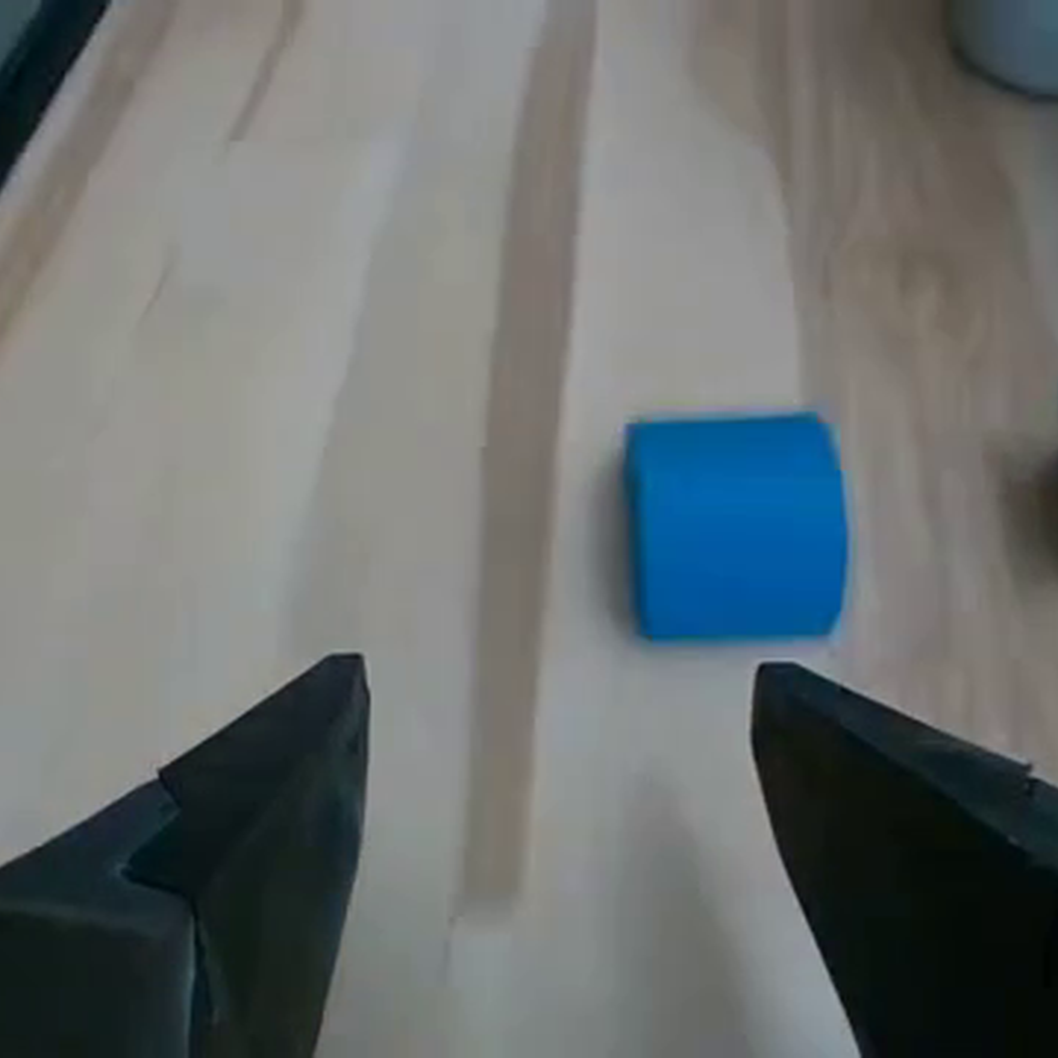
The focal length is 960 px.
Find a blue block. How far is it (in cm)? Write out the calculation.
Location: (736, 480)
Opposite edges: (733, 417), (742, 635)
Size in pixels = sqrt((742 - 733)^2 + (635 - 417)^2) = 218 px
Physical size ≈ 3.4 cm
Depth = focal length * physical size / size in pixels = 960 * 3.4 / 218 = 15.0 cm
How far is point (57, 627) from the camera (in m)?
0.16
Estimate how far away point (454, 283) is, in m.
0.20
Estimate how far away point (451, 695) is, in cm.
14.9
